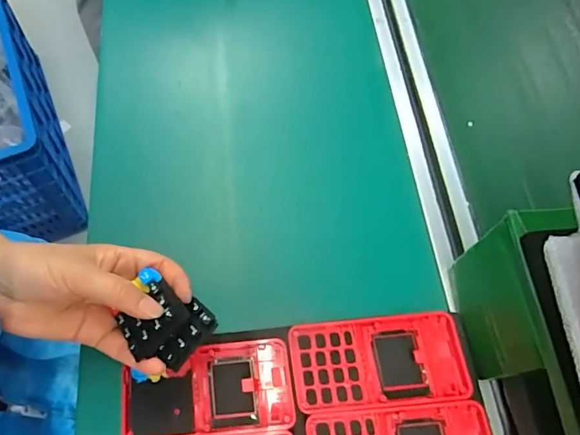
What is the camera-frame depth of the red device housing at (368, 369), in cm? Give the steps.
Edge pixels: (291, 370), (464, 354)
Physical size parallel to the image plane ~ 12.7 cm
Size in the image = sqrt((464 - 291)**2 + (370 - 354)**2) = 174 px
Focal length ~ 460 px
Depth = focal length * physical size / size in the image = 460 * 12.7 / 174 = 33.6 cm
